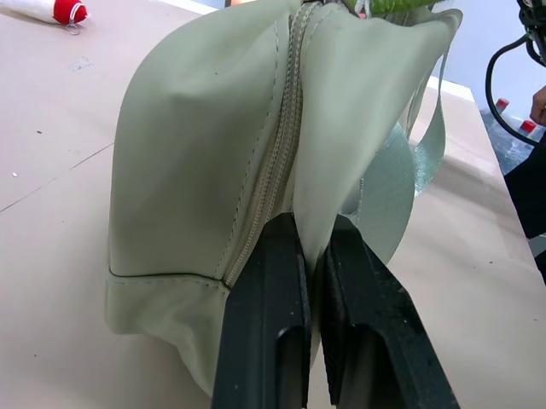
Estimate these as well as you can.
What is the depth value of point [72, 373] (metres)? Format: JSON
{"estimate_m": 0.151}
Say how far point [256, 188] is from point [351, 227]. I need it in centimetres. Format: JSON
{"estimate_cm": 3.4}
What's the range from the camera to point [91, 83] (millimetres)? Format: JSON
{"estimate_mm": 366}
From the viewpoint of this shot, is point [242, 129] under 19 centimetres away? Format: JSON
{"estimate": true}
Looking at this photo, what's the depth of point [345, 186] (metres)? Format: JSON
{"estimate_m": 0.075}
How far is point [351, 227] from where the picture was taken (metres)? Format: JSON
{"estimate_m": 0.079}
